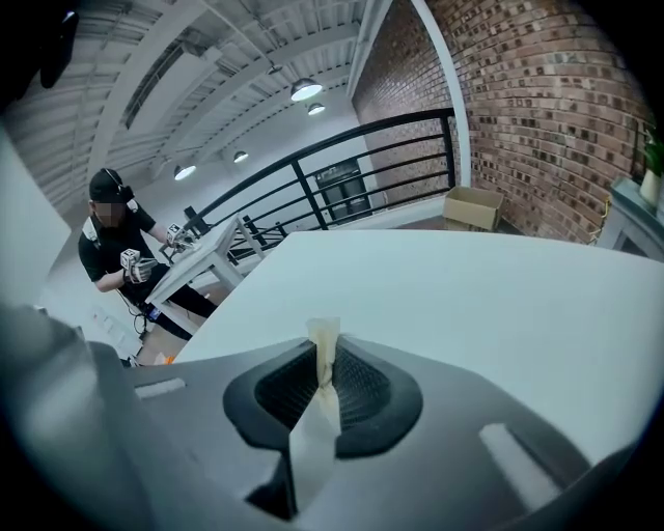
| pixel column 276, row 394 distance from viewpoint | 0.2 feet. |
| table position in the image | column 468, row 302 |
